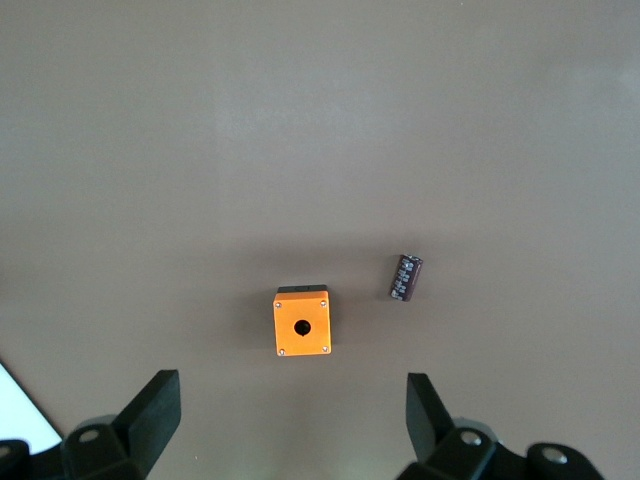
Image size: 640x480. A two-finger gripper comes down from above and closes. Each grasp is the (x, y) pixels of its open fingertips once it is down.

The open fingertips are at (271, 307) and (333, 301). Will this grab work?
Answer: Yes

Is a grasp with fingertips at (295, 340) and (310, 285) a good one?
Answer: No

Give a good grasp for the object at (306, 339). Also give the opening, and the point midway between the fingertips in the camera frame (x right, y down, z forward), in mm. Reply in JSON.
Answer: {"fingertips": [[270, 320], [336, 316]], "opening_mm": 90, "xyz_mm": [-26, 106, 534]}

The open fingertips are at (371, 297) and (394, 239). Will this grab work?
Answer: No

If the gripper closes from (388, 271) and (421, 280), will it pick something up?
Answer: Yes

